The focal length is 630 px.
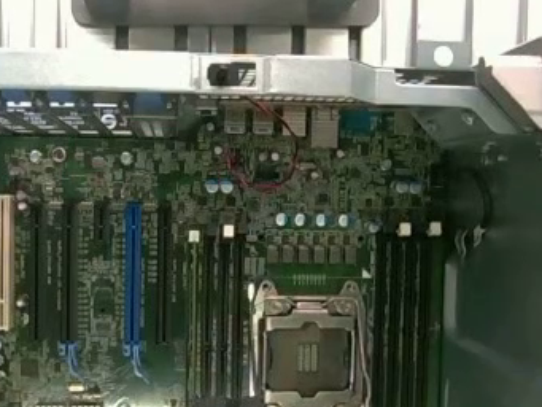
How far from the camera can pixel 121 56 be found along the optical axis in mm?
255

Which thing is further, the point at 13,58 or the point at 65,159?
the point at 65,159

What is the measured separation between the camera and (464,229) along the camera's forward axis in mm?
412

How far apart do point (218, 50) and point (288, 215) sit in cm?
12.4

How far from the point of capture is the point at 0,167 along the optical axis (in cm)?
39.1

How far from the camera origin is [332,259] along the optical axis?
42.0cm

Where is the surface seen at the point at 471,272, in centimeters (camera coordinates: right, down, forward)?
(12.6, 4.4, 41.0)

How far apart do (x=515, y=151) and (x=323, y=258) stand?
135 millimetres

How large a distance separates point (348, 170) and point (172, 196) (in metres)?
0.119

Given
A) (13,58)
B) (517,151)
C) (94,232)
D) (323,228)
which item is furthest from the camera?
(323,228)

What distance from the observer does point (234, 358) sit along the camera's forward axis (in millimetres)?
414

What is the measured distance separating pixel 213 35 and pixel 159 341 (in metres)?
0.211

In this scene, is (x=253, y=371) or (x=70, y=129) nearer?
(x=70, y=129)

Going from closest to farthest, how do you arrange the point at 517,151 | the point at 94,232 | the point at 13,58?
the point at 13,58, the point at 517,151, the point at 94,232

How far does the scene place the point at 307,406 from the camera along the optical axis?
41.9cm

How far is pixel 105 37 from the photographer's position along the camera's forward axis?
0.422 m

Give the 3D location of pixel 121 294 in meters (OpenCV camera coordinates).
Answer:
(-0.099, 0.060, 0.404)

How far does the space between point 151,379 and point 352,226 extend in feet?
0.550

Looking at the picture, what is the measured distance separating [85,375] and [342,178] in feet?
0.707

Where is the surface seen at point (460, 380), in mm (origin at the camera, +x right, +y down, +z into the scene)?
(122, 116, 418)

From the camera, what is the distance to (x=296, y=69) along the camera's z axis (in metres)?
0.267

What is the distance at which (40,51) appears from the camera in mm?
250

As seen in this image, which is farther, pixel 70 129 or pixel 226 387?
pixel 226 387
